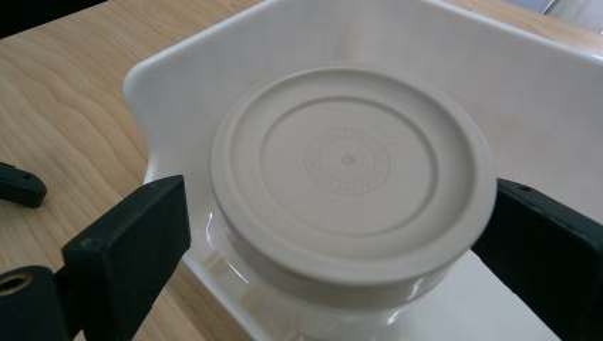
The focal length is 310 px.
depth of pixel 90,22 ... 31cm
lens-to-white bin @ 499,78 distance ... 13cm
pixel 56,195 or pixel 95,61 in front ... pixel 56,195
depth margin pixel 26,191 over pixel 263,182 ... 8cm
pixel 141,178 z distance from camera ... 19cm
